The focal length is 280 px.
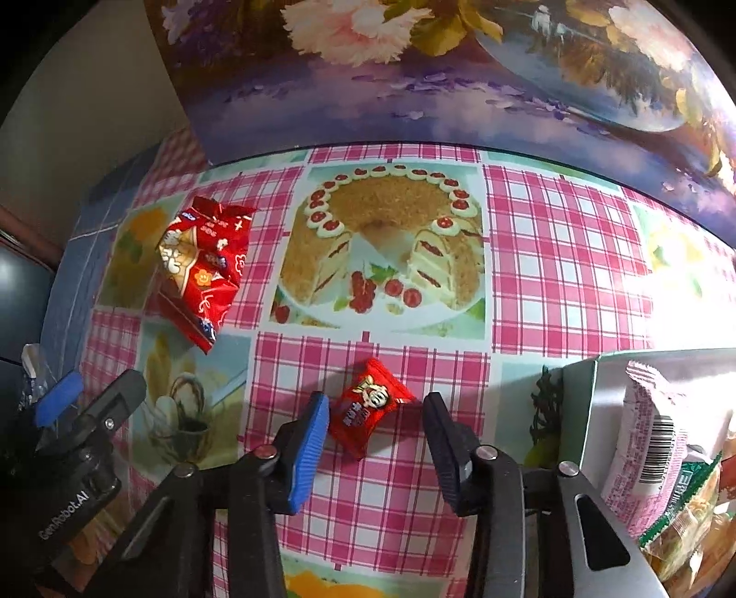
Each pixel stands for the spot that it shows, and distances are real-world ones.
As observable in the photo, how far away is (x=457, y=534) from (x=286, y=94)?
28.5 cm

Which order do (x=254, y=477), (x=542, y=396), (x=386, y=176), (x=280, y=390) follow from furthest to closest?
(x=386, y=176) → (x=280, y=390) → (x=542, y=396) → (x=254, y=477)

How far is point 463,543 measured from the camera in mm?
104

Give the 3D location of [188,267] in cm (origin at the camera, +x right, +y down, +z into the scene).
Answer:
(-10.3, -3.2, 13.2)

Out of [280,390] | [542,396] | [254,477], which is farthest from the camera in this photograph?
[280,390]

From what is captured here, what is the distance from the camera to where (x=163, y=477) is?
0.450 feet

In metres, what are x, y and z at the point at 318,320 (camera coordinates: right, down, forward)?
(-0.028, -0.002, 0.145)

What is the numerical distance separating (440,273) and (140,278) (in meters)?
0.24

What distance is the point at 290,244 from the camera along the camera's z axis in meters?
0.16

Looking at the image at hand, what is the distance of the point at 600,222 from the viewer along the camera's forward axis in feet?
0.43

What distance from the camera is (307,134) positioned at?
0.17m

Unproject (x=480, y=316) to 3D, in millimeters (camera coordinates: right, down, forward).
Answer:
(53, -4, 132)

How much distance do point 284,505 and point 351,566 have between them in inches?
3.74

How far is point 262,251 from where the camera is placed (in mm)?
164

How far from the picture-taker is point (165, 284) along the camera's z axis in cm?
15.7

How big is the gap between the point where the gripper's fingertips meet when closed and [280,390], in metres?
0.05

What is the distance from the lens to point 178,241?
0.405 ft

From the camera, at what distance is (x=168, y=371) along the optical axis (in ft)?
0.51

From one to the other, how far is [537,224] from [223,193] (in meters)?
0.23

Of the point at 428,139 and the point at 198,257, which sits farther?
the point at 428,139

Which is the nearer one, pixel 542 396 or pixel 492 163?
pixel 542 396

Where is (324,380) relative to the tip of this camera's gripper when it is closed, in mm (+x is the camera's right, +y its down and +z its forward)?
(-25, -8, 8)

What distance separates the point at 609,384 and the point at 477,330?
0.265 ft

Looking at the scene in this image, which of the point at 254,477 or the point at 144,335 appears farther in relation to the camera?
the point at 144,335

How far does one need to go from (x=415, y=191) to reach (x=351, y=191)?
0.04 metres

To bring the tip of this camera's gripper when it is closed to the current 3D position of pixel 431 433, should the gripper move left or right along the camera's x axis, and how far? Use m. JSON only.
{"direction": "right", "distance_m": 0.021}

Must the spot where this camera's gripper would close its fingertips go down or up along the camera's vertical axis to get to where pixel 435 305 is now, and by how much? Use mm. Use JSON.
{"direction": "up", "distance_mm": 45}
